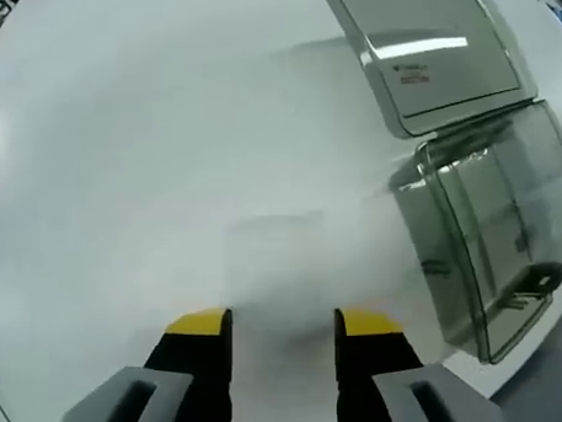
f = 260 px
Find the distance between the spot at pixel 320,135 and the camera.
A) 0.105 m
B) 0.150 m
B

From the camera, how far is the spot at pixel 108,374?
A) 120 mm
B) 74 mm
A

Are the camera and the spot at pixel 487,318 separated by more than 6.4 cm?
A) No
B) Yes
B

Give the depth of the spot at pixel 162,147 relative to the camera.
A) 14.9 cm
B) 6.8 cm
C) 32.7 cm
A

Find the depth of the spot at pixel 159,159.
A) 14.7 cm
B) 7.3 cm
A

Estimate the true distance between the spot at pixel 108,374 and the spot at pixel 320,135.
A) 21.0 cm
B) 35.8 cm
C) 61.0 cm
A

